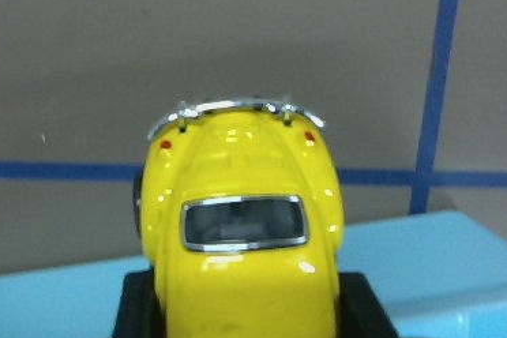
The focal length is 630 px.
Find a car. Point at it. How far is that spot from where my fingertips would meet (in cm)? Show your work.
Where the fingertips would meet: pixel (244, 308), depth ~ 16.0 cm
Car: pixel (239, 203), depth ~ 14.0 cm
Forward = object depth - fingertip depth = 14.0 - 16.0 = -2.0 cm
Right of the fingertips ~ -0.3 cm
Down from the fingertips ~ -3.0 cm
Distance = sqrt(forward**2 + right**2 + down**2) = sqrt((-2.0)**2 + (-0.3)**2 + (-3.0)**2) = 3.6 cm
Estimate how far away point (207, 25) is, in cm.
32.2
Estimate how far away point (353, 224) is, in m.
0.349
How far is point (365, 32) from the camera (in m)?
0.328
